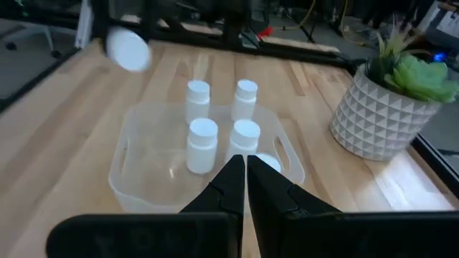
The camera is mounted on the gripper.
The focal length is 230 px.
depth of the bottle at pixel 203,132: 28.6 centimeters.
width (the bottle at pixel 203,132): 3.6 centimeters.
